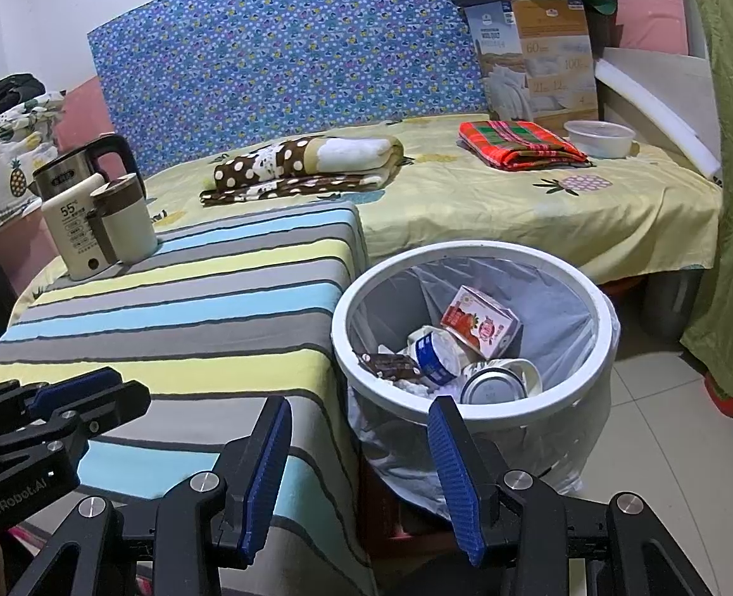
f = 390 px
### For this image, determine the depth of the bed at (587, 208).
About 0.651 meters.

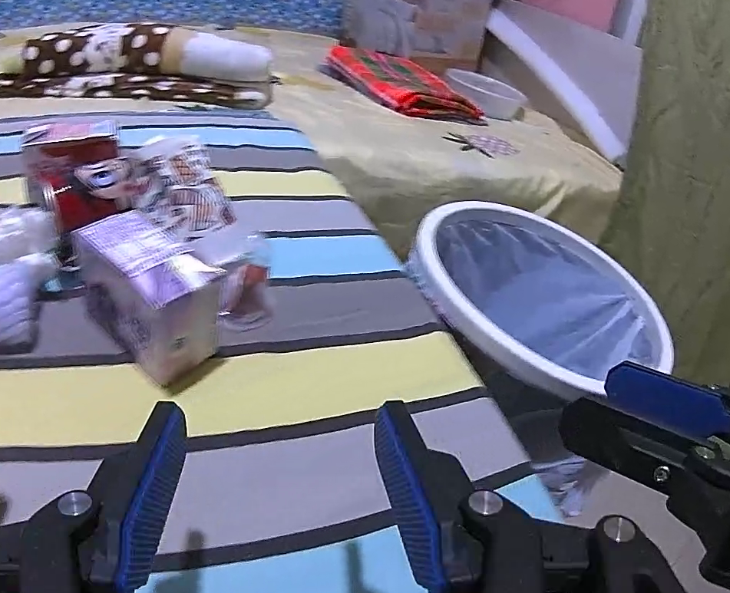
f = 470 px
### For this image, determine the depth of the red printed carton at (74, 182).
About 0.223 meters.

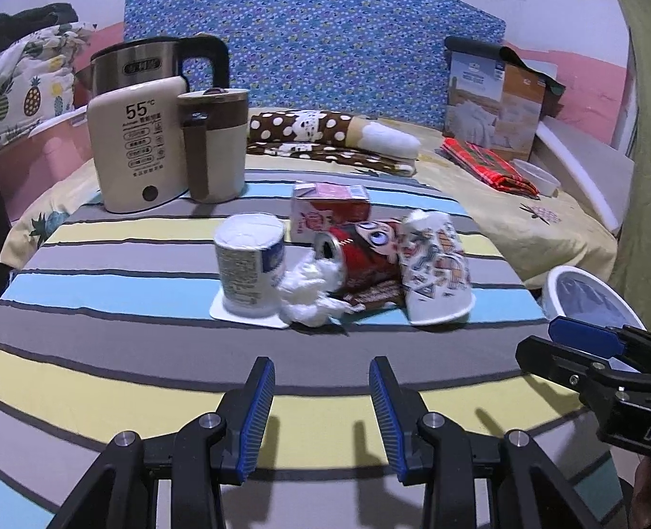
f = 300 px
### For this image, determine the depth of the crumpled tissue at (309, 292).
About 0.186 meters.

